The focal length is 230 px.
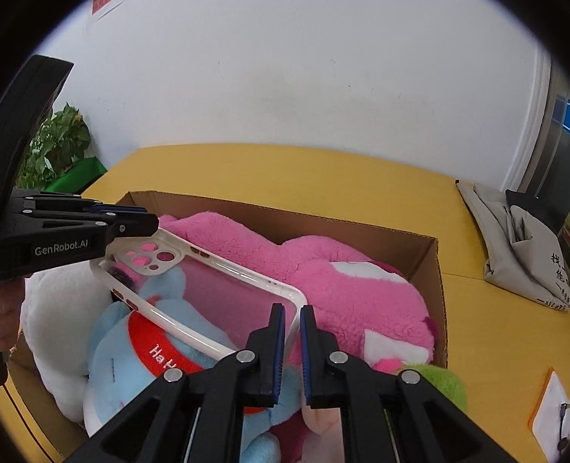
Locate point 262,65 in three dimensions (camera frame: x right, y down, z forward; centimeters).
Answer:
(-6.2, -43.6, 49.9)

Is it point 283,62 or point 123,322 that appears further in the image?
point 283,62

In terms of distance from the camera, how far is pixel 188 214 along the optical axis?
307 mm

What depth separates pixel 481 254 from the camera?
320 millimetres

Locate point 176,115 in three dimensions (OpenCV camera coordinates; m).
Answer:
(-0.353, -0.381, 0.637)

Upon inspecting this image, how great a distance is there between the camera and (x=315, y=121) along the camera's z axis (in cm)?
57.8

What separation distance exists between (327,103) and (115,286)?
598 millimetres

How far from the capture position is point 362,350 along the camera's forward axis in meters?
0.116

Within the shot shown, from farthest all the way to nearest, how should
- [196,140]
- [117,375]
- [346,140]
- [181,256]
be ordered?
[196,140], [346,140], [181,256], [117,375]

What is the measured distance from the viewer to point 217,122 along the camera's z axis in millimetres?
634

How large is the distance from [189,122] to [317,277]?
69.9 cm

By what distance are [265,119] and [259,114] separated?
0.022 m

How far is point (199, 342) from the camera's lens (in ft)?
0.322

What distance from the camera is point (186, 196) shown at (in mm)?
290

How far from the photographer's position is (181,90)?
0.576 m

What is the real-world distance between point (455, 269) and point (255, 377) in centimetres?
36.4

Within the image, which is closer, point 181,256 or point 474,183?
point 181,256

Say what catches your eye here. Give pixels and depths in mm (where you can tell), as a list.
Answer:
- cardboard box (439, 290): 178 mm
- white plush (58, 316)
- blue plush (112, 358): 84 mm
- pink plush (347, 290): 149 mm
